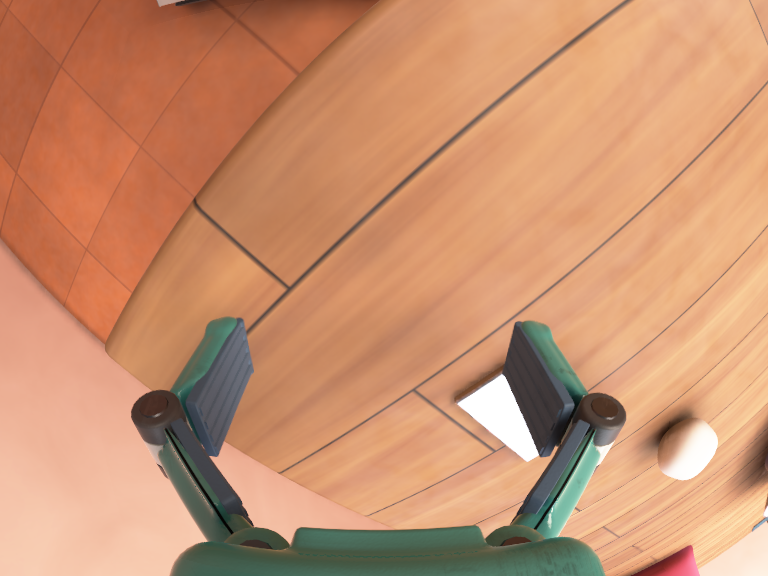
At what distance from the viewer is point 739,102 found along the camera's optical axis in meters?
0.13

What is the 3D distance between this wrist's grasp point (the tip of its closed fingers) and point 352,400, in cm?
9.0

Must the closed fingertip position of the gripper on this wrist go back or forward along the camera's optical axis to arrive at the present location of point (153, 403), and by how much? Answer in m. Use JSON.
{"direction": "back", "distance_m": 0.050}

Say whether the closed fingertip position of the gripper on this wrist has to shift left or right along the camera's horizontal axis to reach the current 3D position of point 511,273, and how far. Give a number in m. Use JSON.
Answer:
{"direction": "right", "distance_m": 0.063}

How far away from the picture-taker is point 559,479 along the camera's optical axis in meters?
0.07

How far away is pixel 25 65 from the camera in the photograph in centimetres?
61.3

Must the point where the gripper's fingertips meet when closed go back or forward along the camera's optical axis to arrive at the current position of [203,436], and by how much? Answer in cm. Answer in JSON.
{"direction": "back", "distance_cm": 4.0}

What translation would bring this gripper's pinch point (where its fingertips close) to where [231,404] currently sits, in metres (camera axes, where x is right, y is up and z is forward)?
(-0.049, -0.017, -0.021)

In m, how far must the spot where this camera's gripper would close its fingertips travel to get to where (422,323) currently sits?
0.06

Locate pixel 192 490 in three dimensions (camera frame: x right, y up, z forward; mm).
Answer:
(-44, -47, 70)

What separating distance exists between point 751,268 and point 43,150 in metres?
1.46

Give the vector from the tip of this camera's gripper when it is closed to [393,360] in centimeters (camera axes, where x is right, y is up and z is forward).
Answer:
(0.7, -1.7, 6.4)

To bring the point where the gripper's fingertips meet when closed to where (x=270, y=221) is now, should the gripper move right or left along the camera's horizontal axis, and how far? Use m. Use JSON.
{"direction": "left", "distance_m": 0.049}

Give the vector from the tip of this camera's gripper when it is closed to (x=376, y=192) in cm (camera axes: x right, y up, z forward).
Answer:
(-0.2, 6.2, 2.2)

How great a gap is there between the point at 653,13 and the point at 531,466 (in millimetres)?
303

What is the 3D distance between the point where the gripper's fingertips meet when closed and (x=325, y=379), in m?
0.08

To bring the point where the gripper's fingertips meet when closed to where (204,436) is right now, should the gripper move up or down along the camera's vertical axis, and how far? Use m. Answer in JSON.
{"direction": "down", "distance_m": 0.021}

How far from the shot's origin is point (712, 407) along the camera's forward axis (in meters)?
0.24

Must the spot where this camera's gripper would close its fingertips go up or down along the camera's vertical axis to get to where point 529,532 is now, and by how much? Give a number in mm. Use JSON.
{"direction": "down", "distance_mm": 26}

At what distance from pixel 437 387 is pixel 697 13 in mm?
257
